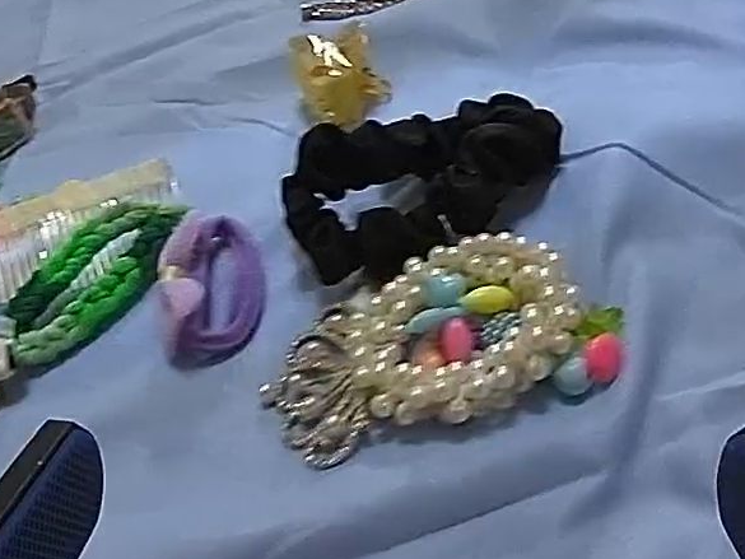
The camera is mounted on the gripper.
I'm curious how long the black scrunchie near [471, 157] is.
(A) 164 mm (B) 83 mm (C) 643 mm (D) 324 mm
B
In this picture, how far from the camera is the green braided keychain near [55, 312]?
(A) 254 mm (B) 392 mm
A
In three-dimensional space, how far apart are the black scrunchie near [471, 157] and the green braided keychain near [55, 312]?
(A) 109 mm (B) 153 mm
B
